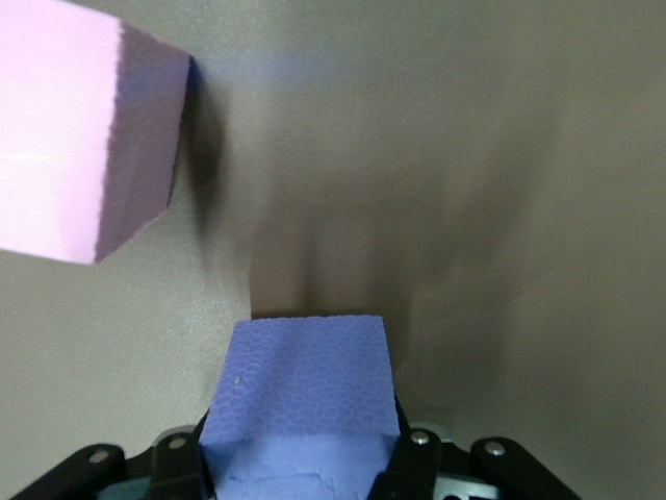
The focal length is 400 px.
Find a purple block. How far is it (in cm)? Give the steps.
Location: (302, 424)
Opposite edges: (211, 407), (394, 407)
Span in the image = 394 - 211 = 183 px
Real span ≈ 5.3 cm
Distance = focal length * real span / span in the image = 400 * 5.3 / 183 = 11.6 cm
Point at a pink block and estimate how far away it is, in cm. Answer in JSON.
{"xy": [94, 89], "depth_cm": 9.0}
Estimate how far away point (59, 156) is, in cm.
9.4
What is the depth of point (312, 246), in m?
0.170
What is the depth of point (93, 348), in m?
0.176
